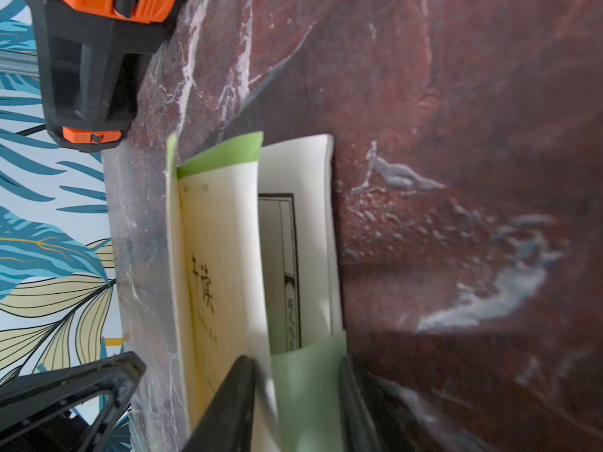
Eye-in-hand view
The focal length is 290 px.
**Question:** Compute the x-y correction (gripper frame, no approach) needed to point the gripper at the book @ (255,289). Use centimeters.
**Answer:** Left by 1.4cm, then up by 2.3cm

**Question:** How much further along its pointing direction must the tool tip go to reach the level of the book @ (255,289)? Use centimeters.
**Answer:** 1.0cm

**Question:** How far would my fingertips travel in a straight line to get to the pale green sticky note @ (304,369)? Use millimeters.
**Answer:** 7mm

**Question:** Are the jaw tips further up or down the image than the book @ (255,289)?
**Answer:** Down

